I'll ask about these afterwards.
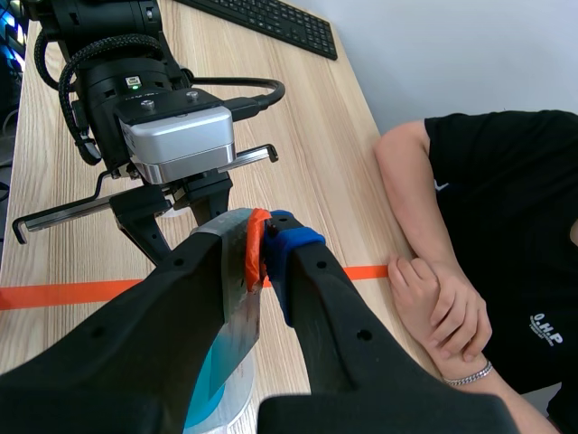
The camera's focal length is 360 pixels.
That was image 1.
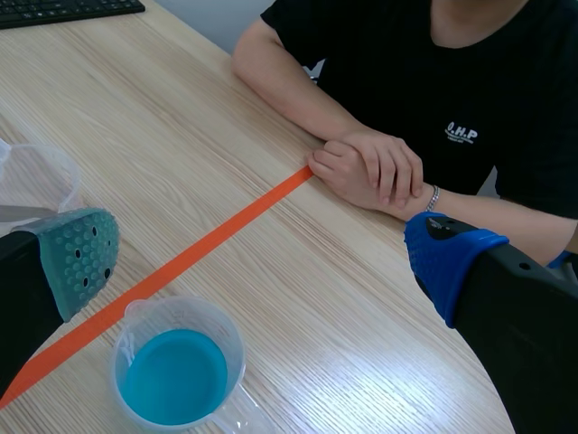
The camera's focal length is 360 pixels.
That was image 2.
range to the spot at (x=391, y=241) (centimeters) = 49.5
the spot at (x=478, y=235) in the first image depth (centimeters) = 60.1
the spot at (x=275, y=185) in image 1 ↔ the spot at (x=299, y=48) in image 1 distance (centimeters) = 37.7
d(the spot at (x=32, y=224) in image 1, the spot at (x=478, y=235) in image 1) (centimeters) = 61.4
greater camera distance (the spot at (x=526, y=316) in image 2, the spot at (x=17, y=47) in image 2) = spot at (x=17, y=47) in image 2
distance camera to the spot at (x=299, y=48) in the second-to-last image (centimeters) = 73.8
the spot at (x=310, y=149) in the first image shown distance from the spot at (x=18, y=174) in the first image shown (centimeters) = 39.9
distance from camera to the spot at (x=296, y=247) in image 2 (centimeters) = 44.7
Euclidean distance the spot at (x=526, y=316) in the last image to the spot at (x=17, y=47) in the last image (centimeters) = 71.9
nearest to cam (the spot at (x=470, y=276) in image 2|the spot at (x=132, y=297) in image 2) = spot at (x=470, y=276) in image 2
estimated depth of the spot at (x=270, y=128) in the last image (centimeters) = 58.0
